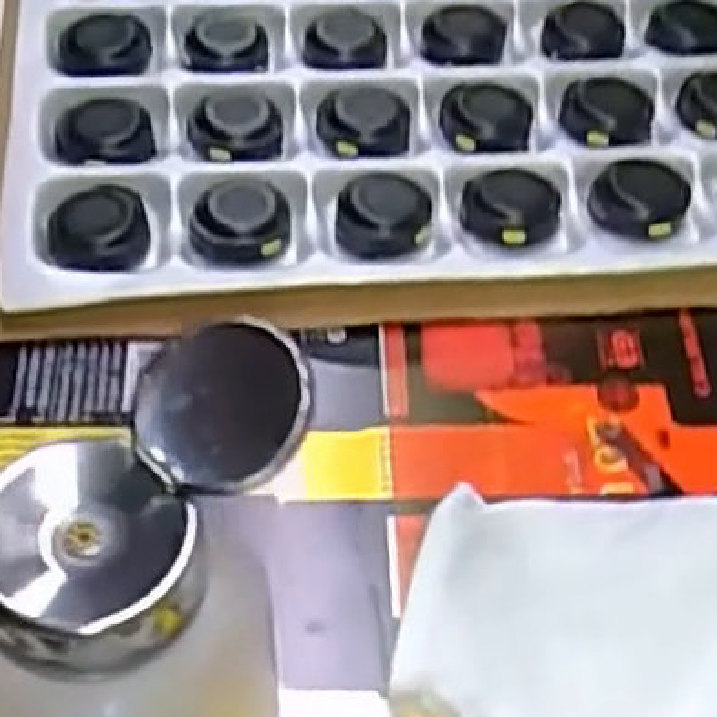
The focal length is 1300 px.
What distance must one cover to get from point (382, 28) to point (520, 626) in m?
0.242

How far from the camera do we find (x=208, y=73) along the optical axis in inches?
17.52

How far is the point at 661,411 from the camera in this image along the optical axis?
1.226ft

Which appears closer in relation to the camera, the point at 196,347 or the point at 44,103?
the point at 196,347

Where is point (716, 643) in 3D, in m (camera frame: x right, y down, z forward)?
(0.089, 0.071, 0.321)

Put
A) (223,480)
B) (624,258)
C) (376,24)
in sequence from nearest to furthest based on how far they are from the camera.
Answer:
(223,480)
(624,258)
(376,24)

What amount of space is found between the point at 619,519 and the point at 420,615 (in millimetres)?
63

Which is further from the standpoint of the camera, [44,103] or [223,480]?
[44,103]

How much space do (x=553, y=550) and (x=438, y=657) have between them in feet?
0.140

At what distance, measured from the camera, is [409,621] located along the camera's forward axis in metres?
0.307

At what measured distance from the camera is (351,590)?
337mm

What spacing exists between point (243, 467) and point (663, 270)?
205mm

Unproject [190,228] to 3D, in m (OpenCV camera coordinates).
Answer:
(-0.051, -0.040, 0.400)

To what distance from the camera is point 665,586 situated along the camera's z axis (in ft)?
1.073

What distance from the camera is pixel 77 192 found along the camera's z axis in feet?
1.324

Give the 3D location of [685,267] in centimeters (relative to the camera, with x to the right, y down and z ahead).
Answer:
(10.0, -2.8, 39.9)

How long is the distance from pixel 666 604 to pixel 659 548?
15 millimetres

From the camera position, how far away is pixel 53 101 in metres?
0.433

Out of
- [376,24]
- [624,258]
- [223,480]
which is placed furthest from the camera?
[376,24]

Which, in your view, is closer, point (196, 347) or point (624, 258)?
point (196, 347)

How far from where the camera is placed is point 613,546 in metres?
0.329

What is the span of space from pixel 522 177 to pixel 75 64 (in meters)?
0.157

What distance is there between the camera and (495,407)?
1.227 feet
